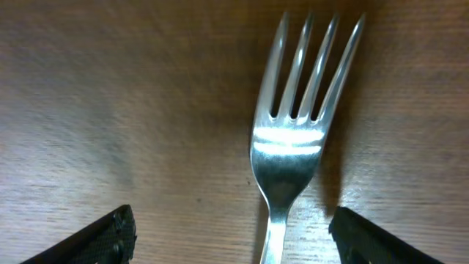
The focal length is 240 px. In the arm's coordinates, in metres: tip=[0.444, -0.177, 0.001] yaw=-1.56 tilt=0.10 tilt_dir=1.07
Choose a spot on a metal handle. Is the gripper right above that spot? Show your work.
Metal handle: at (272, 250)
Spot straight below the gripper: (233, 203)
Offset right in the picture ~ 0.018 m
Offset up in the picture ~ -0.020 m
Picture right, in the arm's axes = (cos(yaw), sin(yaw)) = (cos(-1.56), sin(-1.56)) = (0.011, -1.000)
Picture up, in the arm's axes = (-sin(yaw), cos(yaw)) = (1.000, 0.011)
Move = offset right * picture right + offset up * picture up = 0.018 * (0.011, -1.000) + (-0.020) * (1.000, 0.011) = (-0.020, -0.018) m
Target = tip + move = (0.444, -0.177) + (-0.020, -0.018) = (0.424, -0.195) m
Length of the move = sqrt((-0.020)**2 + (-0.018)**2) = 0.027 m
Lined up (within 0.02 m)? 0.027 >= 0.02, so no
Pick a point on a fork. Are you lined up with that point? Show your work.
Fork: at (289, 138)
Spot straight below the gripper: (233, 203)
Offset right in the picture ~ 0.019 m
Offset up in the picture ~ 0.035 m
Picture right, in the arm's axes = (cos(yaw), sin(yaw)) = (cos(-1.56), sin(-1.56)) = (0.011, -1.000)
Picture up, in the arm's axes = (-sin(yaw), cos(yaw)) = (1.000, 0.011)
Move = offset right * picture right + offset up * picture up = 0.019 * (0.011, -1.000) + 0.035 * (1.000, 0.011) = (0.035, -0.019) m
Target = tip + move = (0.444, -0.177) + (0.035, -0.019) = (0.479, -0.196) m
Length of the move = sqrt(0.035**2 + (-0.019)**2) = 0.040 m
Lined up (within 0.02 m)? 0.040 >= 0.02, so no
